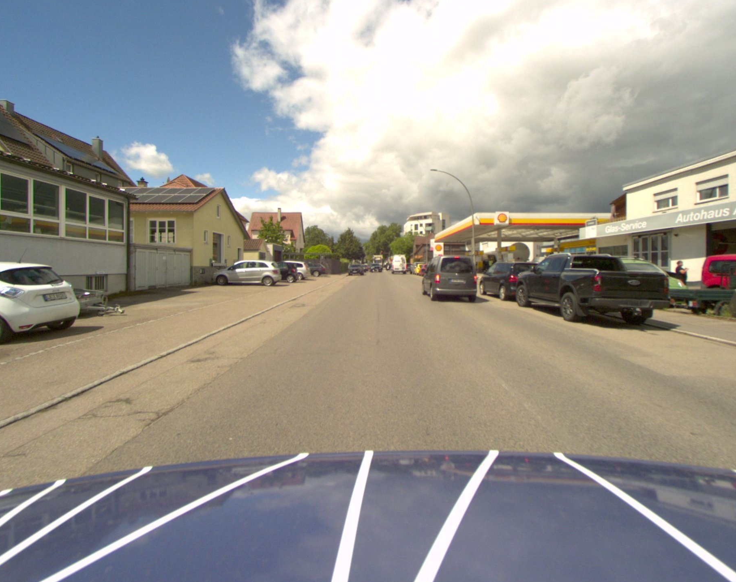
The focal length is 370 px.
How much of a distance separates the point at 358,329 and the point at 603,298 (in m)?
5.79

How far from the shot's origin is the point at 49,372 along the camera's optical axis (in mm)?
5850

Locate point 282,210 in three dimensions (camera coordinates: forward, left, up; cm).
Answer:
(6510, 1537, 1448)

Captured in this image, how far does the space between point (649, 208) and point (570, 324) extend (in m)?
22.2

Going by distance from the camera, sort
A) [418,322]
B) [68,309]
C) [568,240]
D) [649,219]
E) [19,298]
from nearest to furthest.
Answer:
[19,298], [68,309], [418,322], [649,219], [568,240]

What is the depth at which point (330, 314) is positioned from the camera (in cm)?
1208

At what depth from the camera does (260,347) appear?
7584mm

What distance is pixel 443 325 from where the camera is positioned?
985 centimetres

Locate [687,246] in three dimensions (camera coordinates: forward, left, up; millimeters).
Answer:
(22210, -19437, 2730)

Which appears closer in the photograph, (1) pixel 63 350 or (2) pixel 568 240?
(1) pixel 63 350

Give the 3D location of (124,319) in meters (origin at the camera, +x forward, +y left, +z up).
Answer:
(10.63, 6.94, -0.80)

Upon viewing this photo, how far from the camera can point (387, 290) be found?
2171 centimetres

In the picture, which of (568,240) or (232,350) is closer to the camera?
(232,350)

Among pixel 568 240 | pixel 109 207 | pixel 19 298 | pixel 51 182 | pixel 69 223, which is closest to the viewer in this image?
pixel 19 298

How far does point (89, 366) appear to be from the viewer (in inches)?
243

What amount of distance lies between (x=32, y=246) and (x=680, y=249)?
32.1 m

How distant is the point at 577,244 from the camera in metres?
46.9

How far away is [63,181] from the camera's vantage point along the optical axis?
41.1 feet

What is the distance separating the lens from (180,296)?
55.1ft

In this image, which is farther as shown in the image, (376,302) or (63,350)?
(376,302)

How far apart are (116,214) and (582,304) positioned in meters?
18.2

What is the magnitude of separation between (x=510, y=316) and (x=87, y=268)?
1550 cm

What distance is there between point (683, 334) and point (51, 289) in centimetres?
1427
